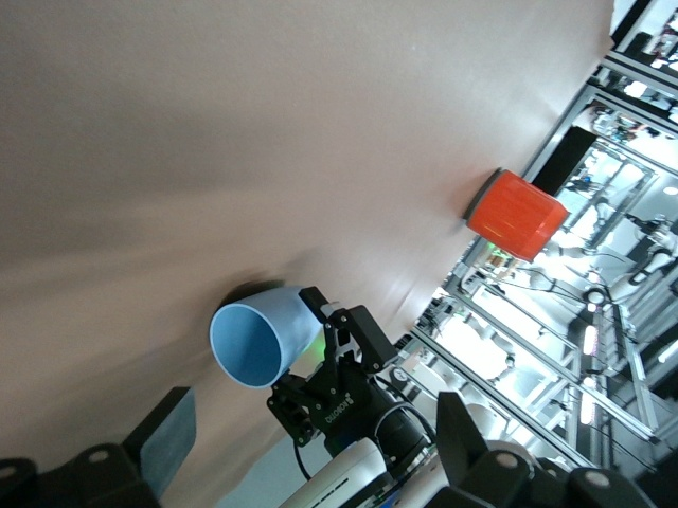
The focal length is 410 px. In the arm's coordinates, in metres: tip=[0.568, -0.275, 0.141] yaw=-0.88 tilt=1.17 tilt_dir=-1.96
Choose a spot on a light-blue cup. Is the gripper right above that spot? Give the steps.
Light-blue cup: pixel (244, 341)
Spot straight below the gripper: (109, 217)
Offset right in the picture ≈ 0.021 m
Offset up in the picture ≈ -0.219 m
Picture right, in the arm's axes = (cos(yaw), sin(yaw)) = (cos(-0.88), sin(-0.88)) = (0.637, -0.771)
Picture up, in the arm's axes = (-sin(yaw), cos(yaw)) = (0.771, 0.637)
Move = offset right × picture right + offset up × picture up = 0.021 × (0.637, -0.771) + (-0.219) × (0.771, 0.637) = (-0.155, -0.156) m
Goal = tip + move = (0.568, -0.275) + (-0.155, -0.156) = (0.413, -0.431) m
Length of the move = √((-0.155)² + (-0.156)²) = 0.220 m
Lined up (within 0.02 m)? 0.220 ≥ 0.02, so no
